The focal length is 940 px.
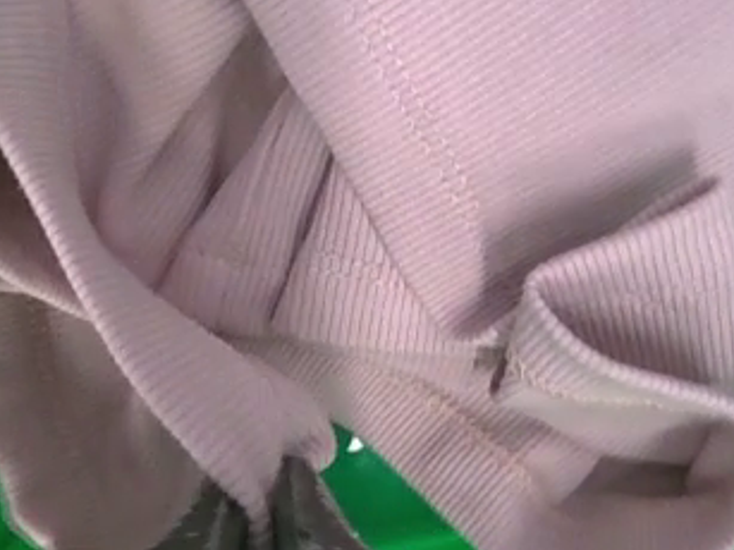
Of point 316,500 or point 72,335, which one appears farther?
point 72,335

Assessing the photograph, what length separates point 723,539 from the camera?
0.163 meters

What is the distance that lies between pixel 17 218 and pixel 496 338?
0.265 ft

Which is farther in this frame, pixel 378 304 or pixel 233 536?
pixel 378 304

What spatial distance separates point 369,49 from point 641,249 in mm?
52

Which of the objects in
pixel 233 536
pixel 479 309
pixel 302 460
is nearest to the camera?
pixel 233 536

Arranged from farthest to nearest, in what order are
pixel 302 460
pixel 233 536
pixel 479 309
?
1. pixel 479 309
2. pixel 302 460
3. pixel 233 536

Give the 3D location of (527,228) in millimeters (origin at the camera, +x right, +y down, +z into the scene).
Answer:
(26, -7, 158)

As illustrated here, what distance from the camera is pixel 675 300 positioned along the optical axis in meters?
0.152

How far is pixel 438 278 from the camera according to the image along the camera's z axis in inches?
6.32

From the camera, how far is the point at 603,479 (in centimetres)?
18.5

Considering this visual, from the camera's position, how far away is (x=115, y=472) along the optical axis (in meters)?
0.170

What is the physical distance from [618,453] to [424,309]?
1.96 inches

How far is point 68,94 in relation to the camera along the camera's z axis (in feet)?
0.482

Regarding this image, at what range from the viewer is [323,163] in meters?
0.160

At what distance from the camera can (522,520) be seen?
0.182 metres

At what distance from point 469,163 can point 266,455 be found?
0.186ft

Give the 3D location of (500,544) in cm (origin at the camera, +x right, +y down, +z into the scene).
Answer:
(2.6, 5.2, 18.0)

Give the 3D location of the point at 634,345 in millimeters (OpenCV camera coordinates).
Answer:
(43, 12, 155)

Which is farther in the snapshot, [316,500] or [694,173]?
[694,173]

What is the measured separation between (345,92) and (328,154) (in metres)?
0.013

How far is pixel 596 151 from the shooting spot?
0.154 m

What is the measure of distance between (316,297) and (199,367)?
0.031 meters
